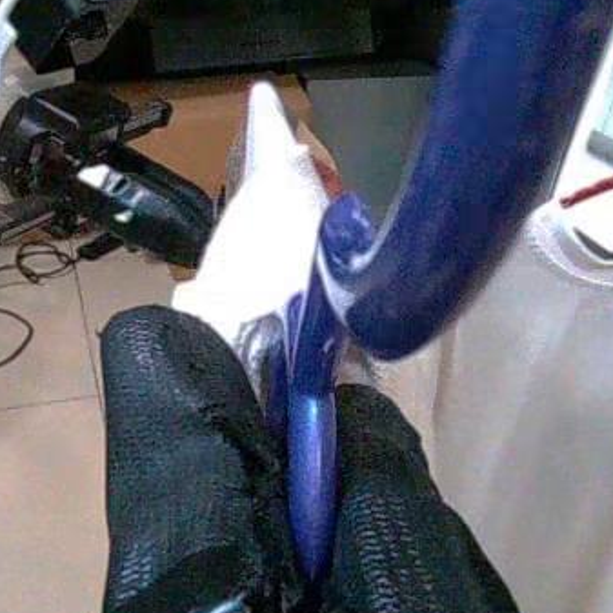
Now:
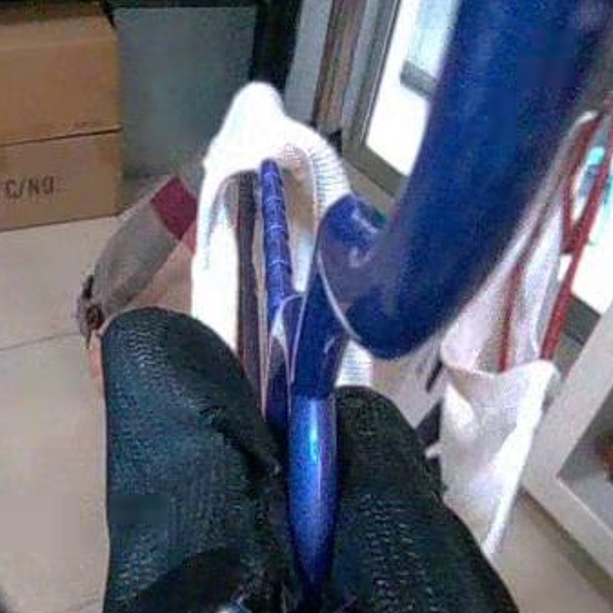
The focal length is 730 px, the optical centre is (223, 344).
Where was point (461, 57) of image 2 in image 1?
on the gripper
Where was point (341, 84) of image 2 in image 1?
hidden
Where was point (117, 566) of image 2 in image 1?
on the gripper
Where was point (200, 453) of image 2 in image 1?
on the gripper
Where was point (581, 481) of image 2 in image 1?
out of view
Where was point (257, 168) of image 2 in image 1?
moved
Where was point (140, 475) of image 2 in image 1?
on the gripper
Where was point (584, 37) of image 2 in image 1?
on the gripper
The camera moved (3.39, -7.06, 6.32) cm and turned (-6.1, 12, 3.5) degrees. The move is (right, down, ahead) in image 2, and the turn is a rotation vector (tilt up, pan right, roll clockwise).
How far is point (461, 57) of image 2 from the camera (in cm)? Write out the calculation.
Match in image 1: it moves with the camera, so can't triangulate
Depth by eye ≈ 4.6 cm
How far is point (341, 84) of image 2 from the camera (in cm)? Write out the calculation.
Match in image 1: hidden, so can't triangulate
Depth by eye ≈ 50.4 cm
